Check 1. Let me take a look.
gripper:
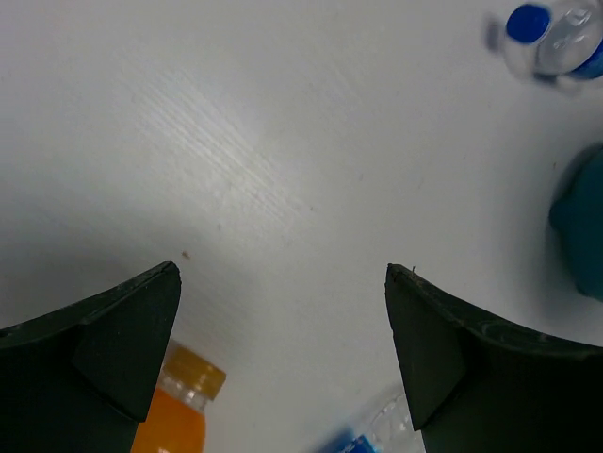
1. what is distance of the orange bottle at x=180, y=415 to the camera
24.0 centimeters
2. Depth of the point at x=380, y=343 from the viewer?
33.7 centimeters
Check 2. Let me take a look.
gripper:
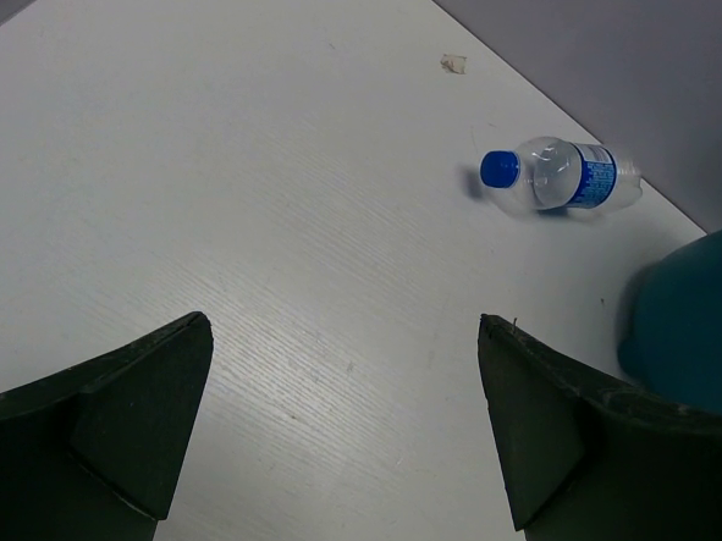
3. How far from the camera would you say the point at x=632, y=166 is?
43.1 centimeters
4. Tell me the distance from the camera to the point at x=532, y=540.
10.3 centimeters
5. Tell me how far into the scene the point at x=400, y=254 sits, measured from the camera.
37.8 centimeters
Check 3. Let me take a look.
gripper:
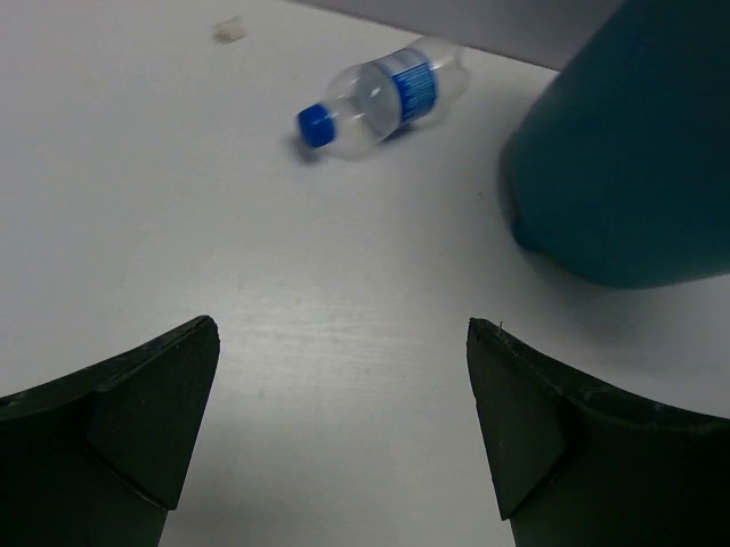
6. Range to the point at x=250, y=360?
31.6 centimeters
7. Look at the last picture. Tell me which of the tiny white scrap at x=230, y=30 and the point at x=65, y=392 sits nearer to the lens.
The point at x=65, y=392
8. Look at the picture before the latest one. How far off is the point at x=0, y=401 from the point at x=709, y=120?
54.8 centimeters
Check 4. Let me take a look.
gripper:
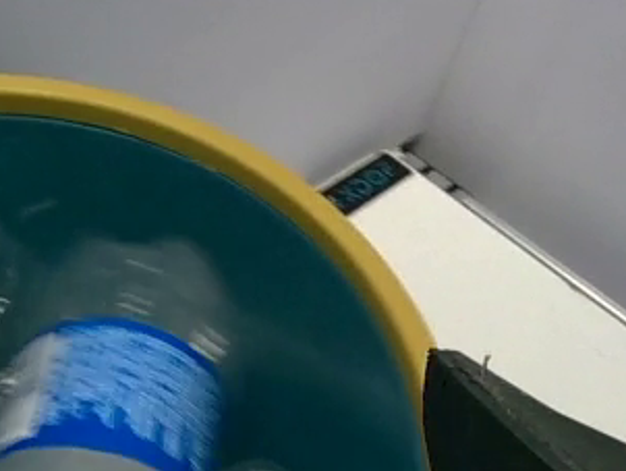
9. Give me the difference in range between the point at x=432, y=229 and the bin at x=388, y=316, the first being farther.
43.0 centimeters
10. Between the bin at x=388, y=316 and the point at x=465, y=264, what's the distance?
42.3 centimeters
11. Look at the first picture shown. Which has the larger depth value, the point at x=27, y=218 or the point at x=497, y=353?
The point at x=27, y=218
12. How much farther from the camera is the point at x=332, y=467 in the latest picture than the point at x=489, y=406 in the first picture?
19.5 centimeters
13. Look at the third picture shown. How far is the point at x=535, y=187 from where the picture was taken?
36.3 centimeters
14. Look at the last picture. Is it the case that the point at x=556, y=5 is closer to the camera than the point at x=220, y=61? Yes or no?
No
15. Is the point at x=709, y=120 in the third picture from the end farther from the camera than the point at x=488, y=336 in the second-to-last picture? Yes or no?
Yes
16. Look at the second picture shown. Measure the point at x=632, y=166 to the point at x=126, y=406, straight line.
46.1 centimeters
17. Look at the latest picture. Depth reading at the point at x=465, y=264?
64.6 centimeters
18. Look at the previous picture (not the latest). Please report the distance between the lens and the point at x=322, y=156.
37.5 centimeters
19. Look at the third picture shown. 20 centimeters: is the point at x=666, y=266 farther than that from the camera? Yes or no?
Yes
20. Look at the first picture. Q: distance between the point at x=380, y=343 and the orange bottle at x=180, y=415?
18.2 centimeters
